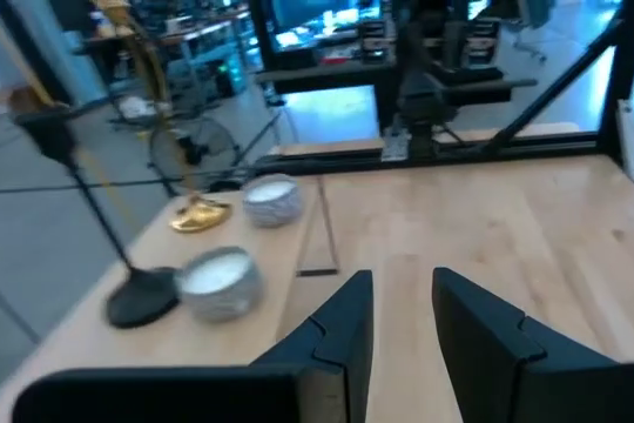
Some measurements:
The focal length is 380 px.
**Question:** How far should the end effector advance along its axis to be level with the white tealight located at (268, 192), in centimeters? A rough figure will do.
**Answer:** 28

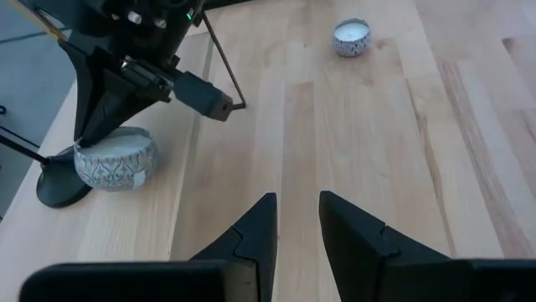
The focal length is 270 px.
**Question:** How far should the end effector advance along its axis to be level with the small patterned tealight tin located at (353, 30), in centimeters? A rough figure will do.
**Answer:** 39

